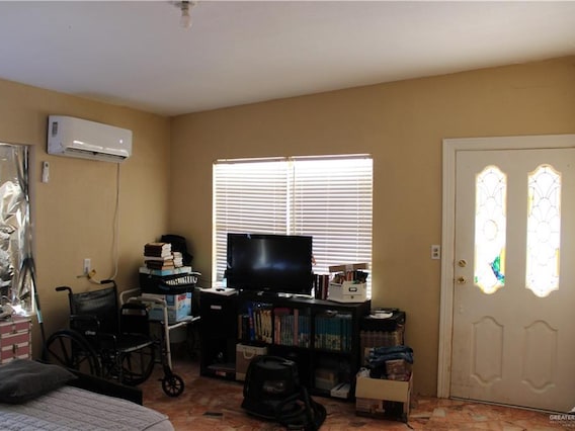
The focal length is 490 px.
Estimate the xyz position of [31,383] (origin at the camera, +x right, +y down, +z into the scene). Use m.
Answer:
(-1.18, 0.77, 2.26)

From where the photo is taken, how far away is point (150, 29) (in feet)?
8.91

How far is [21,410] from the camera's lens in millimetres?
2137

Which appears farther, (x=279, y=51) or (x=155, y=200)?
(x=155, y=200)

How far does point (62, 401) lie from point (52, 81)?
237cm

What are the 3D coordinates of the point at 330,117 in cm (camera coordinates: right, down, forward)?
(37, -84, 424)

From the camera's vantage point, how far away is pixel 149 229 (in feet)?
15.7

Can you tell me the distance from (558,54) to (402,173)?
52.9 inches

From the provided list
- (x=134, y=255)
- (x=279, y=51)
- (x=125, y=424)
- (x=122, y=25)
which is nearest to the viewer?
(x=125, y=424)

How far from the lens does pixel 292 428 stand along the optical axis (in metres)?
3.27

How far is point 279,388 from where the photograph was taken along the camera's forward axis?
3.45 m

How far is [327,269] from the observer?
4343 mm

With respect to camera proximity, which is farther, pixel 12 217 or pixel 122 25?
pixel 12 217

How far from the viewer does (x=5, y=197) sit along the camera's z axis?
3.61 m

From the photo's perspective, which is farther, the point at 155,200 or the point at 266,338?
the point at 155,200

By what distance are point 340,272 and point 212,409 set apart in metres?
1.42

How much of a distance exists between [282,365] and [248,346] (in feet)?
2.19

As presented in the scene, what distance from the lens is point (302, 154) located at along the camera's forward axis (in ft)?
14.3

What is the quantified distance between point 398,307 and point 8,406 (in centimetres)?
281

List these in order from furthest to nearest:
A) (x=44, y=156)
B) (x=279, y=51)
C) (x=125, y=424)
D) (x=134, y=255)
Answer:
(x=134, y=255) → (x=44, y=156) → (x=279, y=51) → (x=125, y=424)

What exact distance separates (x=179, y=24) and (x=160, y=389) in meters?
2.80

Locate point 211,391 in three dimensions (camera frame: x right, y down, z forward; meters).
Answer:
(-0.62, 1.42, 3.99)

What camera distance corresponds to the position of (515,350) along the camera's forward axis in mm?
3651
